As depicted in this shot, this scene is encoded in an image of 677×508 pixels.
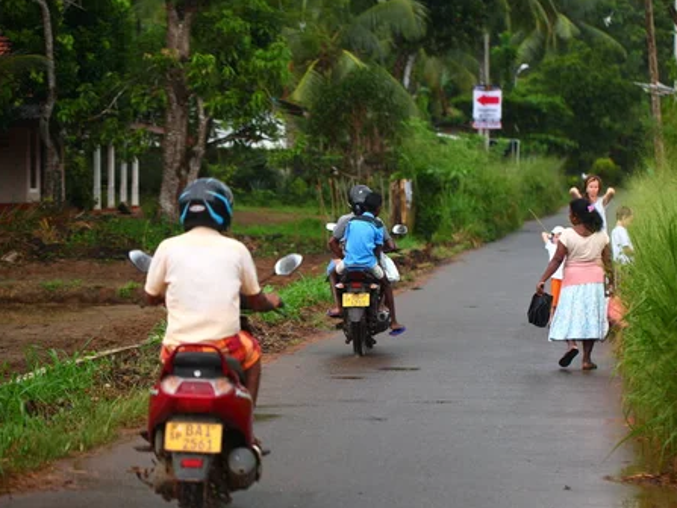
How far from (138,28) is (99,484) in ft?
125

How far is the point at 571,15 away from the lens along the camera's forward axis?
6433cm

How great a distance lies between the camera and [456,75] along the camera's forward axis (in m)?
57.7

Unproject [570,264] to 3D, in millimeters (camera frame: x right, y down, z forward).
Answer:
(2266, 103, 13149)

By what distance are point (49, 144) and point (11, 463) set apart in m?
22.0

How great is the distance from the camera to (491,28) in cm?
5007

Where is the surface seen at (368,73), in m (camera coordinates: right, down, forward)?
(0.68, -4.04, 30.28)

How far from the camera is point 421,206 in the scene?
32494 mm

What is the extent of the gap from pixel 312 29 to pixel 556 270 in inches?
1143

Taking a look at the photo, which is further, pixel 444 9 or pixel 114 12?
pixel 444 9

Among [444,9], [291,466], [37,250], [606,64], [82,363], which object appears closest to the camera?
[291,466]

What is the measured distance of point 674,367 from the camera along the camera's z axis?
8.03 meters

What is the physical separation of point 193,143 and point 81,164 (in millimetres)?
2633

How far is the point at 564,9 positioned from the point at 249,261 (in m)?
58.1

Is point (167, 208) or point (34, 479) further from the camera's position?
point (167, 208)

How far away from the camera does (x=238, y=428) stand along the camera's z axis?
6790 millimetres

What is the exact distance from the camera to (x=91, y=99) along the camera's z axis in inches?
1162

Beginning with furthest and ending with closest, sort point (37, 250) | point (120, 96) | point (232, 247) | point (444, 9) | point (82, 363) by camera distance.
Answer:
point (444, 9) > point (120, 96) > point (37, 250) > point (82, 363) > point (232, 247)

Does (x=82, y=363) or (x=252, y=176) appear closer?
(x=82, y=363)

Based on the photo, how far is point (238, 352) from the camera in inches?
281

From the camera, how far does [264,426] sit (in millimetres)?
9950

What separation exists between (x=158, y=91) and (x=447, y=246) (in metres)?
7.38

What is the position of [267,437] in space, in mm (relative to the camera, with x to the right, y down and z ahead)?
(-503, 1295, 9558)
